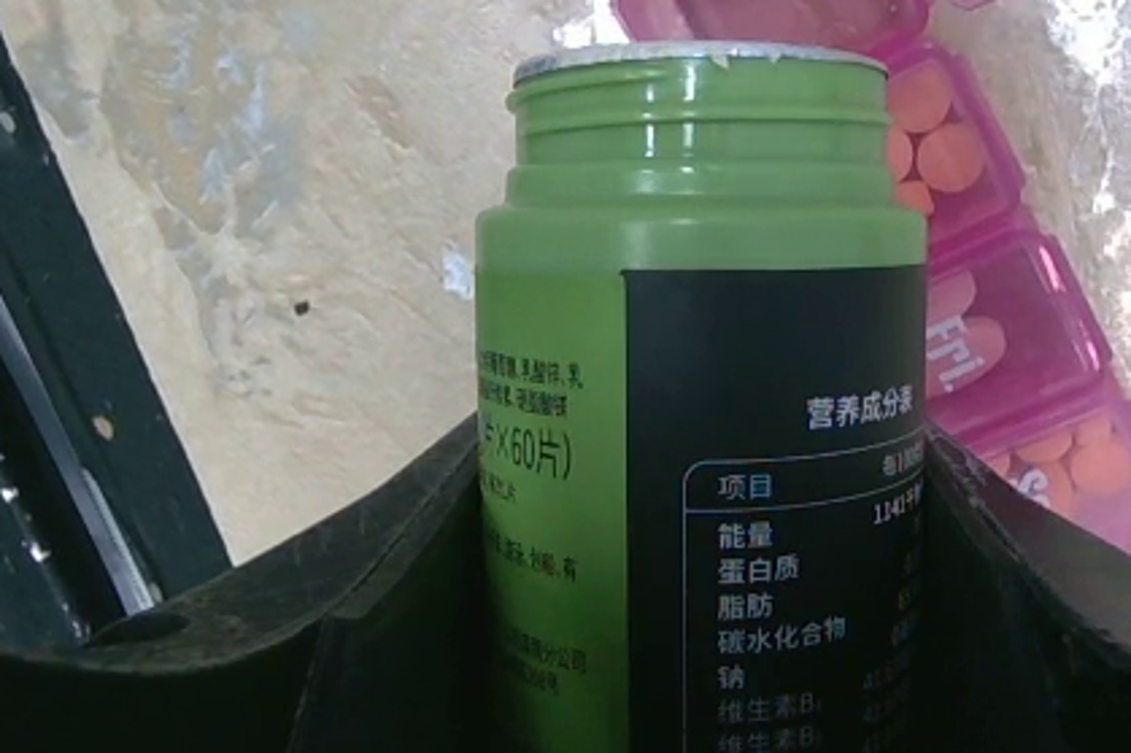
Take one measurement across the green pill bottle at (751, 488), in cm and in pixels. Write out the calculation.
Real size ≈ 4.5 cm
Edges: (484, 488), (921, 488)
Size in pixels = 921 − 484 = 437 px
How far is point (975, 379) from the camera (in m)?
0.157
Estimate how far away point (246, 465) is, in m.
0.212
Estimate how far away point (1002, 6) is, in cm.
16.1
